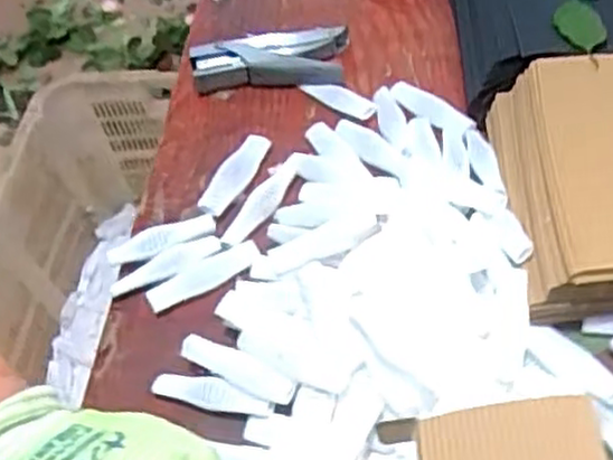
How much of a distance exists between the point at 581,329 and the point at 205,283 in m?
0.293

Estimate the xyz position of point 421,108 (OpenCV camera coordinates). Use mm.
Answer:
(106, -113, 739)

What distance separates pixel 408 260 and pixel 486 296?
64 millimetres

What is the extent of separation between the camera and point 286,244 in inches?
25.45

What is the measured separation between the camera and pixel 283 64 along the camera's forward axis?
2.559 ft

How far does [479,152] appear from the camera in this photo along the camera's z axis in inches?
26.81

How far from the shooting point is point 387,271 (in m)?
0.599

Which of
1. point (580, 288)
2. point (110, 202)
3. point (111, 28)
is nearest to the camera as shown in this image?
point (580, 288)

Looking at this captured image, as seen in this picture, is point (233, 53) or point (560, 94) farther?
point (233, 53)

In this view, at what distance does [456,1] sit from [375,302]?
388mm

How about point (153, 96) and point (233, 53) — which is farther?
point (153, 96)

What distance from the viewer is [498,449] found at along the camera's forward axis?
358mm

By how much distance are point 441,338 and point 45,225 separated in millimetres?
1432

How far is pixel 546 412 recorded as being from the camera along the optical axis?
1.164 ft

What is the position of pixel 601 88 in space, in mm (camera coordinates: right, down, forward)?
(246, -118, 647)

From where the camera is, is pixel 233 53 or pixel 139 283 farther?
pixel 233 53

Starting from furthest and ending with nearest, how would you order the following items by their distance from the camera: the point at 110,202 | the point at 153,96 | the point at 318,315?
the point at 110,202, the point at 153,96, the point at 318,315

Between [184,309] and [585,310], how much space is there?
0.303 m

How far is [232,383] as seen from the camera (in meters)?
0.585

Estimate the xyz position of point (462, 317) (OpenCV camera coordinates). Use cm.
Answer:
(11.1, 6.2, 56.2)

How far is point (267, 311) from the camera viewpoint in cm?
61.3

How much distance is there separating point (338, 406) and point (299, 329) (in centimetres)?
6.9

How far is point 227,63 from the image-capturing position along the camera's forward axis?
31.38 inches
